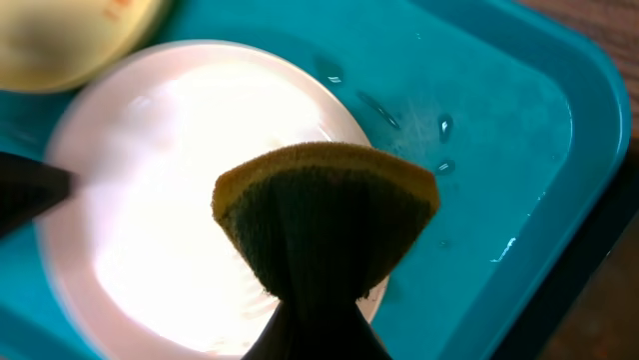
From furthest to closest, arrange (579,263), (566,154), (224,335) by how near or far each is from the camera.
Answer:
1. (224,335)
2. (566,154)
3. (579,263)

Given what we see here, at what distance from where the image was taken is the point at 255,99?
17.6 cm

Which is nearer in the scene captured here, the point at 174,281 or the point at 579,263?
the point at 579,263

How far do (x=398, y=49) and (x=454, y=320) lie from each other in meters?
0.148

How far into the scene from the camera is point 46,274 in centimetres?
20.6

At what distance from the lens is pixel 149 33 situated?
7.12 inches

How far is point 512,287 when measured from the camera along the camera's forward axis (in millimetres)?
165

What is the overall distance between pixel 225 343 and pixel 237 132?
0.399 ft

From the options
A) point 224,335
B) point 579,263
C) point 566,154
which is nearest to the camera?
point 579,263

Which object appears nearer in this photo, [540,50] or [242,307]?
[540,50]

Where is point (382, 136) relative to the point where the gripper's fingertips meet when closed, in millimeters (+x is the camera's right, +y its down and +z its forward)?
(35, -57, 78)

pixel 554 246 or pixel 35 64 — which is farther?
pixel 35 64

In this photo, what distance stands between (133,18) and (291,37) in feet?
0.291

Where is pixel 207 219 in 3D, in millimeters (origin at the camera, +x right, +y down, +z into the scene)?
(-62, 23, 185)

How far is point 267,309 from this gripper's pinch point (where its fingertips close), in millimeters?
100

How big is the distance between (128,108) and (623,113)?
0.815ft

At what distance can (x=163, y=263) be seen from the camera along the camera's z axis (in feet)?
0.622

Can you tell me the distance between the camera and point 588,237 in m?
0.143

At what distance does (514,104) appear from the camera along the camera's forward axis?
16.4 centimetres

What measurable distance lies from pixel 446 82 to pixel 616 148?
8.2cm

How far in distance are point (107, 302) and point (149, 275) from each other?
32mm

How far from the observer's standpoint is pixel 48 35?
0.612ft

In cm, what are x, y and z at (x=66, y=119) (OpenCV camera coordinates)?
(-15.2, -3.6, 19.4)

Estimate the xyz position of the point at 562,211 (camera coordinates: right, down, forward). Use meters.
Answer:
(0.122, 0.016, 0.158)

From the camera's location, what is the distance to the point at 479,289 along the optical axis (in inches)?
6.78

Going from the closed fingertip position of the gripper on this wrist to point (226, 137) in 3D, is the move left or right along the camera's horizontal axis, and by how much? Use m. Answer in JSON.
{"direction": "left", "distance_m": 0.050}

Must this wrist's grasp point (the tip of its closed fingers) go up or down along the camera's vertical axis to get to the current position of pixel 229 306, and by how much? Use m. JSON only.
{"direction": "down", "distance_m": 0.039}
